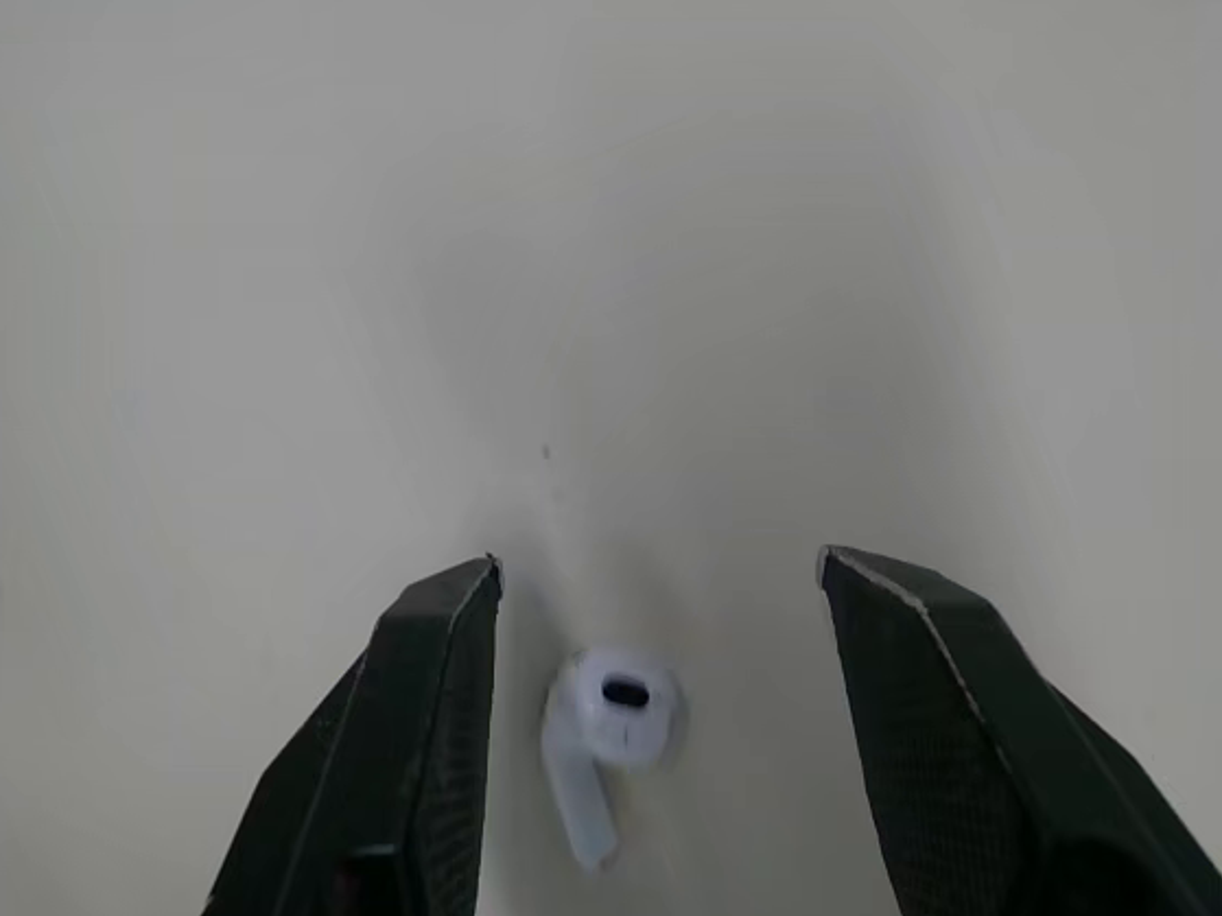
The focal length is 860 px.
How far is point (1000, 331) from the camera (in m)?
0.115
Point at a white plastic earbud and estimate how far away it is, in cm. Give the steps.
Position in the image: (615, 700)
Opposite edges: (561, 815), (641, 652)
Size in pixels = √((641 - 561)² + (815 - 652)²) = 182 px
Actual size ≈ 2.3 cm
Depth = focal length × actual size / size in pixels = 860 × 2.3 / 182 = 10.9 cm
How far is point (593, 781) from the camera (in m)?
0.110
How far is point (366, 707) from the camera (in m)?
0.069
